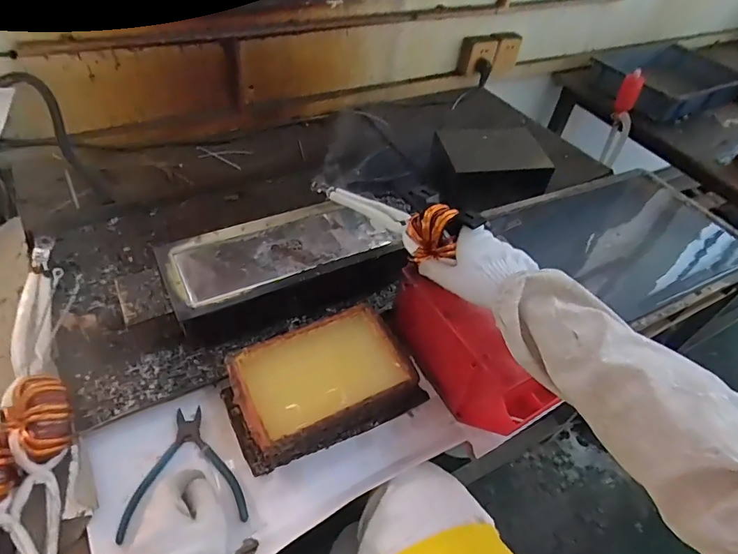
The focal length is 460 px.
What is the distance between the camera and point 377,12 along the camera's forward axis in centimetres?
107.0

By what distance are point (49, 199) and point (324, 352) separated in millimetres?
616

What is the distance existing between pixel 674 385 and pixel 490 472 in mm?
1168

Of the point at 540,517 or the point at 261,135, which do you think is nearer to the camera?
the point at 261,135

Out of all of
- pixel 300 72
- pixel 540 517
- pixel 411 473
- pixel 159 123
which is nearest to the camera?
pixel 411 473

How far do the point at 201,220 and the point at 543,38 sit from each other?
1.416 m

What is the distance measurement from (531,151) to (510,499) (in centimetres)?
98.5

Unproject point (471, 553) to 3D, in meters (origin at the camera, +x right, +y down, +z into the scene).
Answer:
(0.102, 0.276, 0.456)

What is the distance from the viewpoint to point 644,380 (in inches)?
12.81

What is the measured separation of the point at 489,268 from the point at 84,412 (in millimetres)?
502

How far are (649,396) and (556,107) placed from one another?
1.543 meters

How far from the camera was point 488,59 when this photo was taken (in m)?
1.287

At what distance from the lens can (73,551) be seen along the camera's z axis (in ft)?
1.532

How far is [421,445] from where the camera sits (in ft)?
1.826

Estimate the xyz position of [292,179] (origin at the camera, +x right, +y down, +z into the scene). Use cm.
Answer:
(-15.2, -19.4, 91.0)

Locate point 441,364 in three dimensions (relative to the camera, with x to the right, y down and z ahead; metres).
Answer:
(0.094, 0.113, 0.587)

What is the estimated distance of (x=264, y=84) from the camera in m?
1.038

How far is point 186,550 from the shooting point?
416 millimetres

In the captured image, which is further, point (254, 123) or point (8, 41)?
point (254, 123)

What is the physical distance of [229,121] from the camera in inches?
40.32

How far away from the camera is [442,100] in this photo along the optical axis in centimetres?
133.7

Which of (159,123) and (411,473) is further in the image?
(159,123)

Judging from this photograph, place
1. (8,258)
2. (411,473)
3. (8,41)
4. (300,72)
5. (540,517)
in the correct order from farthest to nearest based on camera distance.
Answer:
(540,517), (300,72), (8,41), (8,258), (411,473)
